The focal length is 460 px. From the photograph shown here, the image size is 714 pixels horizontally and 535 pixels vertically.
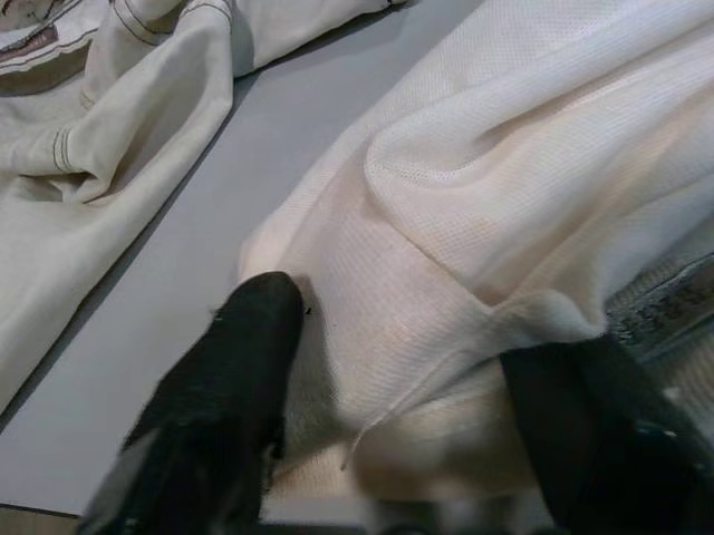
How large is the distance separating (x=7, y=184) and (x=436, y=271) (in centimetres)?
30.5

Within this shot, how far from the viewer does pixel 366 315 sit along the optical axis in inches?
3.34

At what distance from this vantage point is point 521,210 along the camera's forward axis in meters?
0.083

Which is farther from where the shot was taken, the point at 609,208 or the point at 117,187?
the point at 117,187

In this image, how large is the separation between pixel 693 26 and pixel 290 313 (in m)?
0.099

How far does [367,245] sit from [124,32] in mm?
253

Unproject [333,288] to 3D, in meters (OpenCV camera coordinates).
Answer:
(-0.006, 0.004, 0.093)

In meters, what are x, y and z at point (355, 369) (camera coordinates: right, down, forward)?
(-0.001, 0.019, 0.084)

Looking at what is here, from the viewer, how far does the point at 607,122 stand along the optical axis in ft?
0.289

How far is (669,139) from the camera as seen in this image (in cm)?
8.1

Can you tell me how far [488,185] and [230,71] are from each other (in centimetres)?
21.0

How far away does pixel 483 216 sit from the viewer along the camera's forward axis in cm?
8.4

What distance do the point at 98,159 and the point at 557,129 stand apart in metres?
0.233

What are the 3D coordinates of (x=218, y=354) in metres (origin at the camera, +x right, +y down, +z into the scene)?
(-0.022, 0.013, 0.069)

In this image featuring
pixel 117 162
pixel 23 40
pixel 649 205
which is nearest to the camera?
pixel 649 205

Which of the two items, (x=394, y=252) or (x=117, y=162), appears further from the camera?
(x=117, y=162)

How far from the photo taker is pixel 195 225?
8.57 inches

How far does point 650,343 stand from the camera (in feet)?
0.290

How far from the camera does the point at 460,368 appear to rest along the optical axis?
0.084m

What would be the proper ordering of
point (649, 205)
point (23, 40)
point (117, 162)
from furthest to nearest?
point (23, 40)
point (117, 162)
point (649, 205)

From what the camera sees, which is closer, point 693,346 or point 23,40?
point 693,346

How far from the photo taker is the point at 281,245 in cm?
12.3
